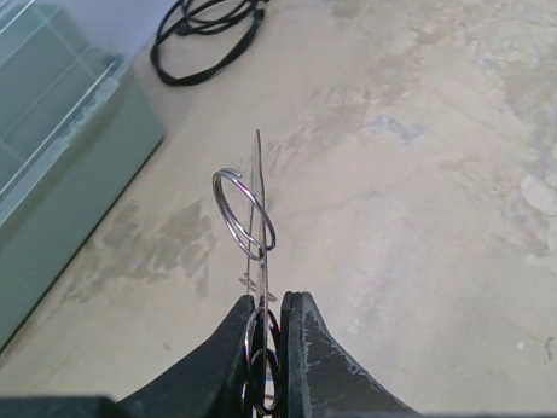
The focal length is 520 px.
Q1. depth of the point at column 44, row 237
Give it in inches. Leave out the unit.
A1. 20.8

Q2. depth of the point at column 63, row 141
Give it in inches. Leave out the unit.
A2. 19.9

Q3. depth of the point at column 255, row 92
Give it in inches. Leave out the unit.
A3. 24.7

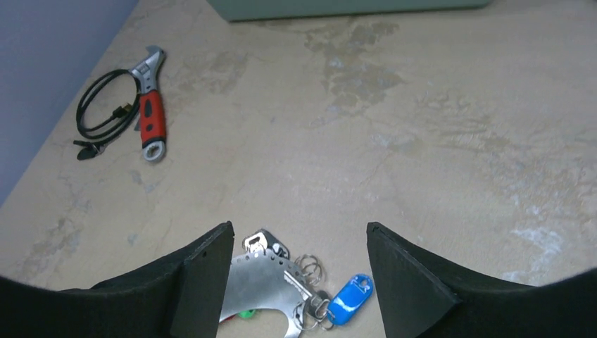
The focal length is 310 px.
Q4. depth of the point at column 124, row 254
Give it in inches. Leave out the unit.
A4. 14.9

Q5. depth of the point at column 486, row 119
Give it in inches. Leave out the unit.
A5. 11.4

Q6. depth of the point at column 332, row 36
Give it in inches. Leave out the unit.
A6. 16.3

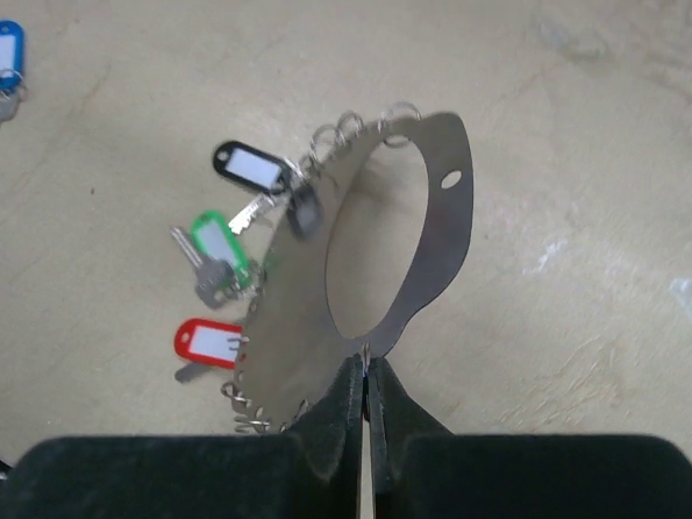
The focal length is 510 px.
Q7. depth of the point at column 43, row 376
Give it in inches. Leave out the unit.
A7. 10.8

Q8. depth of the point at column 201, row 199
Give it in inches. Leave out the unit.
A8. 11.4

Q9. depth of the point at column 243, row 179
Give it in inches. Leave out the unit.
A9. 11.3

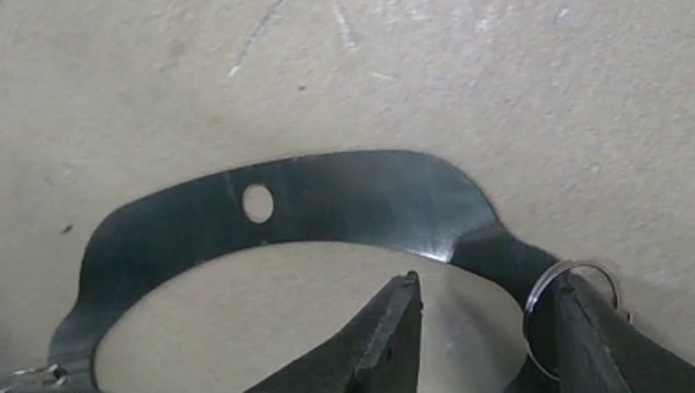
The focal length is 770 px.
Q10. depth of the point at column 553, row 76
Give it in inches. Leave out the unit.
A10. 5.8

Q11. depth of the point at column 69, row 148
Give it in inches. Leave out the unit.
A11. 8.1

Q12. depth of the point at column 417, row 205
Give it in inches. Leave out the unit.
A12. 6.5

